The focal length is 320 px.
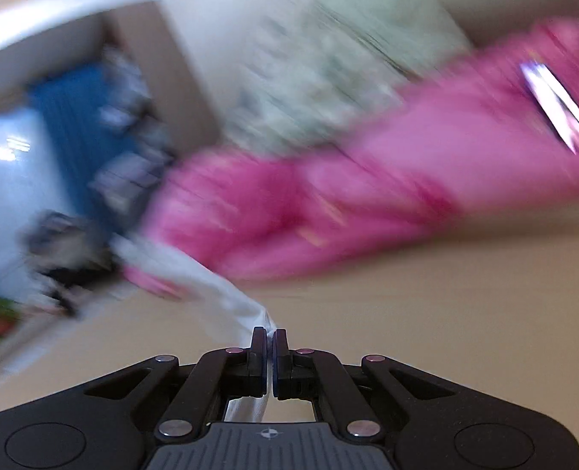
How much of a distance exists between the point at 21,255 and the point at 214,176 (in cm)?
207.2

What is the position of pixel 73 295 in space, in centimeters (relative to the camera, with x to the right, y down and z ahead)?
(-125.4, 32.9, 152.8)

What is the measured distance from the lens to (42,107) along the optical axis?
1875 millimetres

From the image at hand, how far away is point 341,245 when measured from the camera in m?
0.604

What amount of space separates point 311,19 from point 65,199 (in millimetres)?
2240

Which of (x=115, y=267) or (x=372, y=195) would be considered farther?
(x=115, y=267)

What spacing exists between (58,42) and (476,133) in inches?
110.70

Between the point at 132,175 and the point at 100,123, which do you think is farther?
the point at 100,123

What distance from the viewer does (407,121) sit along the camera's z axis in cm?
54.6

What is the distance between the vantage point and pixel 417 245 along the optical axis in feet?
1.757

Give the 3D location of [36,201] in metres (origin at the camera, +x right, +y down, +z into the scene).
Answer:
(-2.006, -0.320, 1.962)

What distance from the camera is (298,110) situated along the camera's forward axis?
2.544 ft

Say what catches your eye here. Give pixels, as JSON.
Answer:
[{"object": "white garment", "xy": [205, 279]}]

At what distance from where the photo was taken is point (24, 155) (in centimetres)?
190.1

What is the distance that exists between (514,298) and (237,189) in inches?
26.01

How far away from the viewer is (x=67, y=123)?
2015 mm

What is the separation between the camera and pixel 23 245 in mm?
1583

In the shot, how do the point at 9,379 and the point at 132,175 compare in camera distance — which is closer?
the point at 9,379
